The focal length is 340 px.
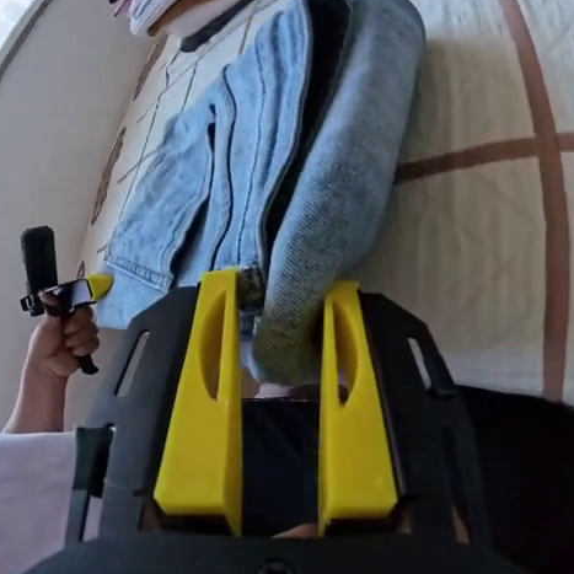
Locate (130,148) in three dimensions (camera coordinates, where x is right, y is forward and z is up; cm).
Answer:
(-46.8, 94.0, 42.9)

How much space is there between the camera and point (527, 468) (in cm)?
17.1

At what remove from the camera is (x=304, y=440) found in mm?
285

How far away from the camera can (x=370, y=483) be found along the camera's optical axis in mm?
59

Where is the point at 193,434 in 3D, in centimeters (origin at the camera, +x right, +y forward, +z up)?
(-2.0, 6.7, -3.1)

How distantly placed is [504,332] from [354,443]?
167mm

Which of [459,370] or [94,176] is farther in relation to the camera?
[94,176]

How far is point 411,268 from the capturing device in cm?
22.7

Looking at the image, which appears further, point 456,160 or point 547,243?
point 456,160

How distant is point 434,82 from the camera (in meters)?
0.225

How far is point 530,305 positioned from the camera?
0.557 ft

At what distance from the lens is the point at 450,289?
20.6 centimetres

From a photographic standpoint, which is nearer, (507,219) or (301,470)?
(507,219)

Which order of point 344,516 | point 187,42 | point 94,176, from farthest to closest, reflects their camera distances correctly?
point 94,176 > point 187,42 > point 344,516

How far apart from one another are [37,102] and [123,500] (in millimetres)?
1530

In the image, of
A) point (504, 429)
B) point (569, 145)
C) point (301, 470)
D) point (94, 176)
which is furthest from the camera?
point (94, 176)

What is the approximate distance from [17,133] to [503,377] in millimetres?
1533

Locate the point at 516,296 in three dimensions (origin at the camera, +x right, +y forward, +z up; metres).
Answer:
(0.135, 0.175, -0.003)

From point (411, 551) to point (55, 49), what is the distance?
5.515 ft

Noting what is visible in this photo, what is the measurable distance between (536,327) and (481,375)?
2.13 inches

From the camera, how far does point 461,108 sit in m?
0.206

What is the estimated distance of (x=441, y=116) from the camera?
0.218 metres
